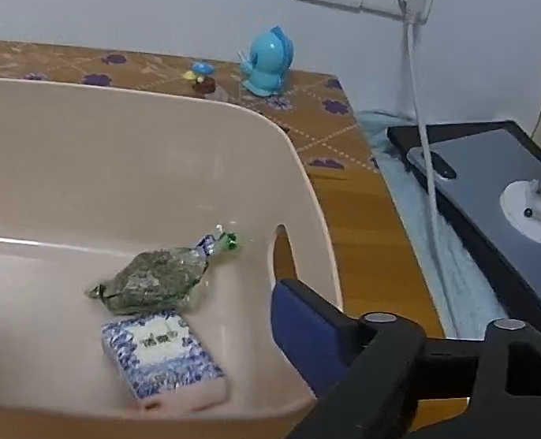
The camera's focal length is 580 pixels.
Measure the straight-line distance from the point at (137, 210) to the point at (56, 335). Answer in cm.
About 9.2 centimeters
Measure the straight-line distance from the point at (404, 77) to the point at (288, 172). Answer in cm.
About 45.2 centimeters
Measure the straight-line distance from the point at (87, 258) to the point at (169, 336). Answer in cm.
About 9.5 centimeters
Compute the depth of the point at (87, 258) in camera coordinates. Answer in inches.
About 14.4 inches
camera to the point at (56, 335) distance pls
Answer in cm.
About 31.9 centimeters
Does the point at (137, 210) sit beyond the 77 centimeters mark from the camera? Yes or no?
No
